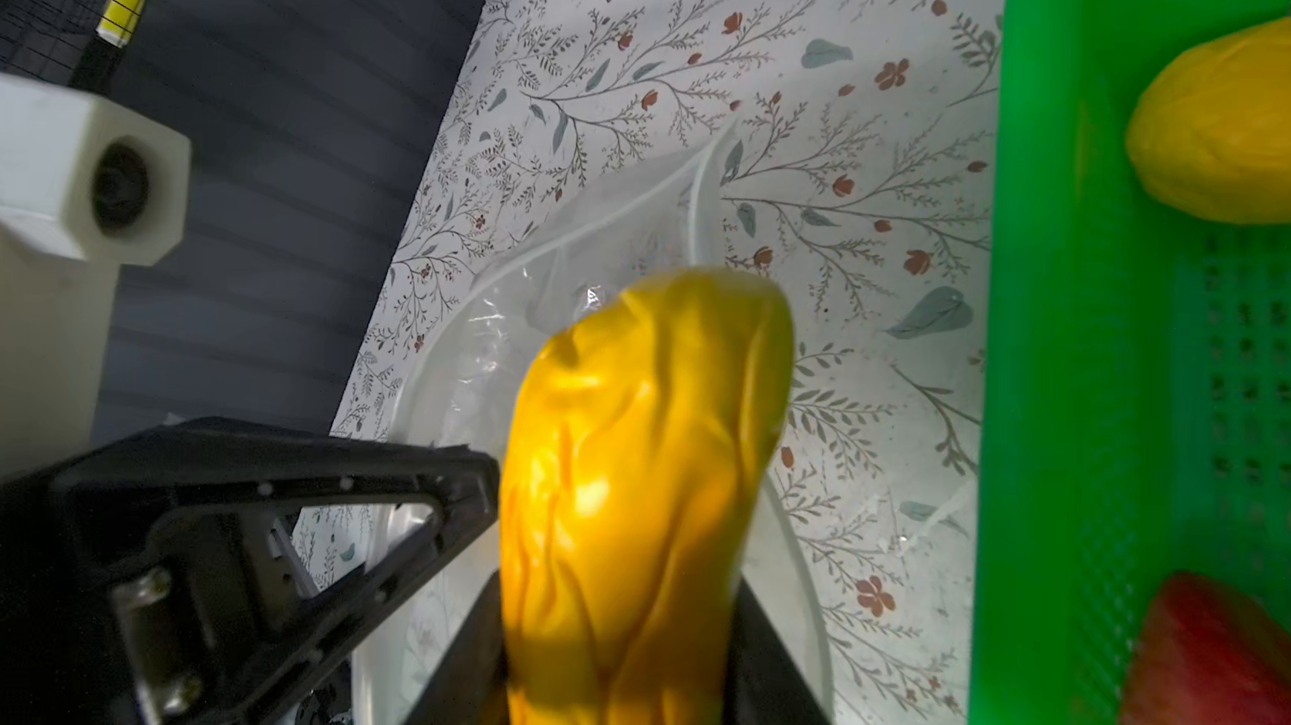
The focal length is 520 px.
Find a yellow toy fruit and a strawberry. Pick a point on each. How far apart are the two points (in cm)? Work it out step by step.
Yellow toy fruit: at (654, 397), depth ~ 6.4 cm
Strawberry: at (1235, 708), depth ~ 11.9 cm
Difference in the image plane ~ 15.7 cm
Depth difference = 11.9 - 6.4 = 5.5 cm
Distance = sqrt(difference in the image plane**2 + depth difference**2) = sqrt(15.7**2 + 5.5**2) = 16.6 cm
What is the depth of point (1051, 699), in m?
0.113
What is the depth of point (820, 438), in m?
0.245
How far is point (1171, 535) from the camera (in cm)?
16.4
